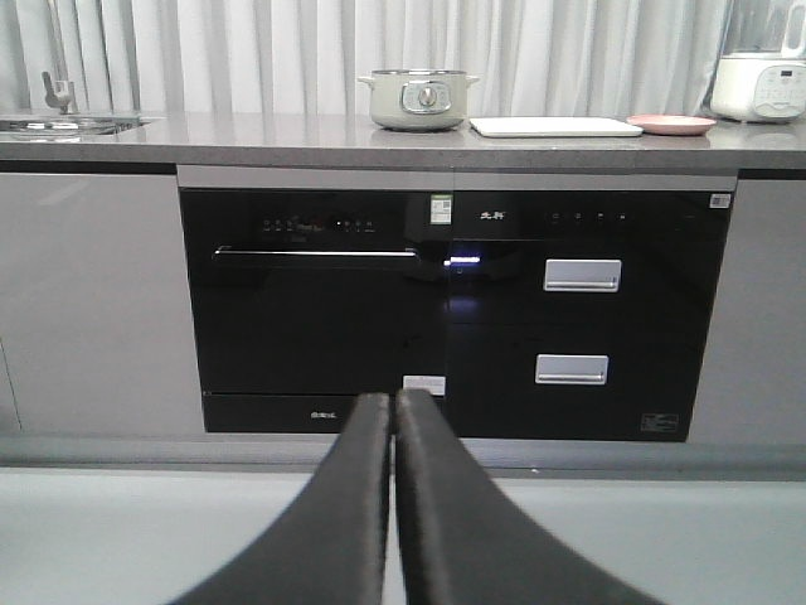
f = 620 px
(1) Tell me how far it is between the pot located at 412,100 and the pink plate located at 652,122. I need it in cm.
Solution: Best guess: 59.0 centimetres.
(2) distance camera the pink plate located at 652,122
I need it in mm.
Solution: 1522 millimetres, roughly.
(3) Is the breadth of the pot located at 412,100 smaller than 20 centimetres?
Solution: Yes
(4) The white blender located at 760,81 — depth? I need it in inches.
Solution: About 63.8 inches.
